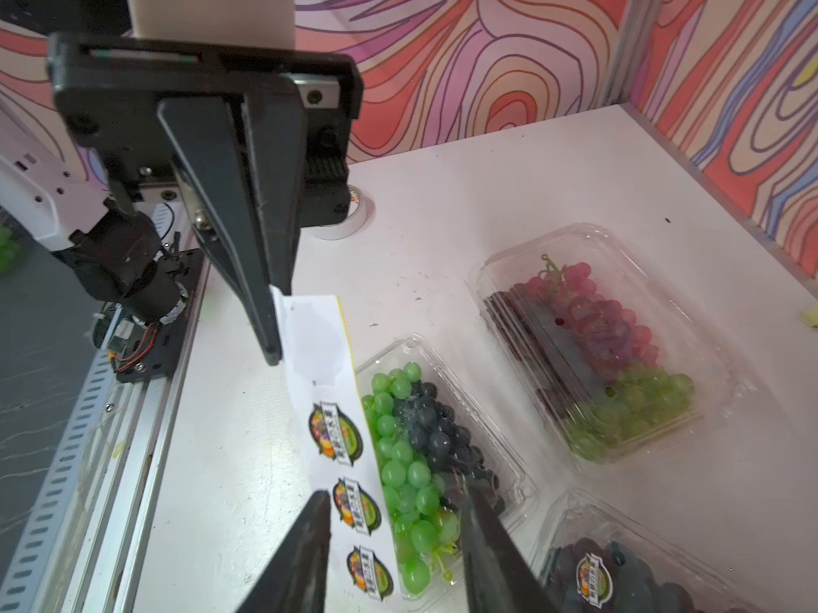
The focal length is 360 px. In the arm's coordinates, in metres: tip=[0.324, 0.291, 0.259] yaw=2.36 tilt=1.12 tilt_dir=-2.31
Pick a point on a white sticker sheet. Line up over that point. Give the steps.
White sticker sheet: at (331, 417)
Spot straight below the gripper: (421, 562)
Gap right in the picture ≈ -0.019 m
Gap up in the picture ≈ 0.021 m
Picture right, in the arm's axes = (cos(yaw), sin(yaw)) = (cos(2.36), sin(2.36)) = (-0.710, 0.704)
Picture up, in the arm's axes = (-sin(yaw), cos(yaw)) = (-0.704, -0.710)
Move = gap right × picture right + gap up × picture up = -0.019 × (-0.710, 0.704) + 0.021 × (-0.704, -0.710) = (-0.001, -0.028) m
New position = tip + move = (0.324, 0.291) + (-0.001, -0.028) = (0.323, 0.263) m
Length of the move = √((-0.001)² + (-0.028)²) = 0.028 m
Lined up before moving (within 0.02 m)? 0.028 ≥ 0.02, so no
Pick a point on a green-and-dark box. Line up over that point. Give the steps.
Green-and-dark box: at (429, 454)
Spot straight below the gripper: (421, 562)
Gap right in the picture ≈ 0.009 m
Gap up in the picture ≈ 0.072 m
Picture right, in the arm's axes = (cos(yaw), sin(yaw)) = (cos(2.36), sin(2.36)) = (-0.710, 0.704)
Picture up, in the arm's axes = (-sin(yaw), cos(yaw)) = (-0.704, -0.710)
Move = gap right × picture right + gap up × picture up = 0.009 × (-0.710, 0.704) + 0.072 × (-0.704, -0.710) = (-0.057, -0.045) m
New position = tip + move = (0.324, 0.291) + (-0.057, -0.045) = (0.267, 0.246) m
Length of the move = √((-0.057)² + (-0.045)²) = 0.073 m
Lined up before moving (within 0.02 m)? 0.073 ≥ 0.02, so no
